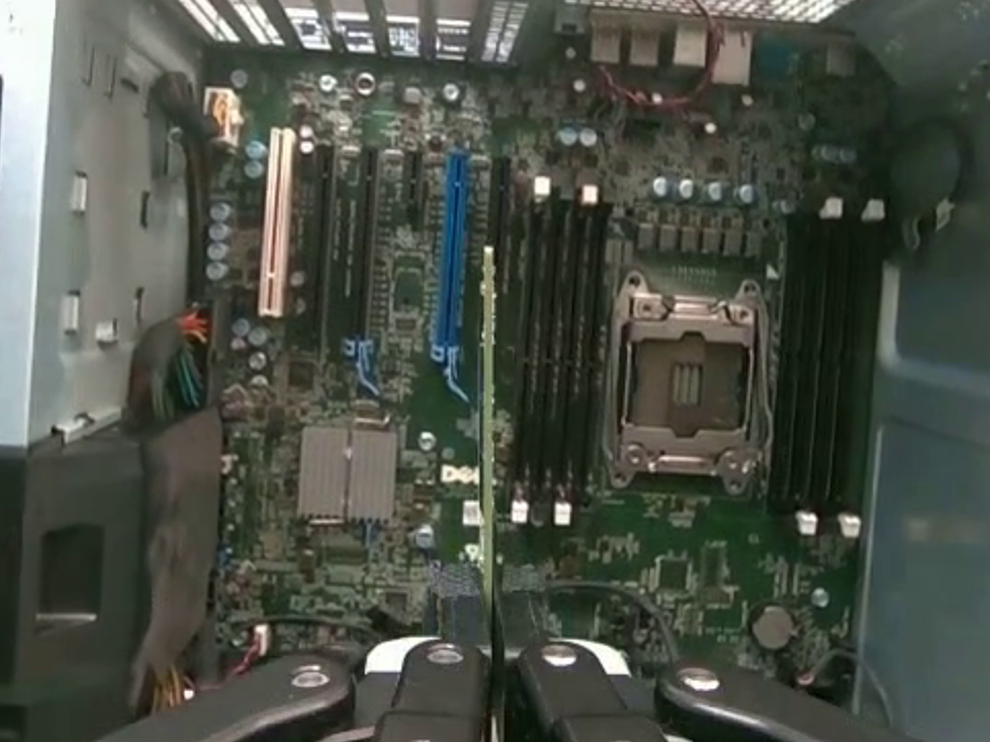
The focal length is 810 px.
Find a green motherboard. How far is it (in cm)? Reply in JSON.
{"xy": [421, 167], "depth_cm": 37.2}
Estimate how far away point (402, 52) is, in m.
0.37
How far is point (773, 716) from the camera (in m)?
0.09
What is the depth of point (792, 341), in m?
0.38
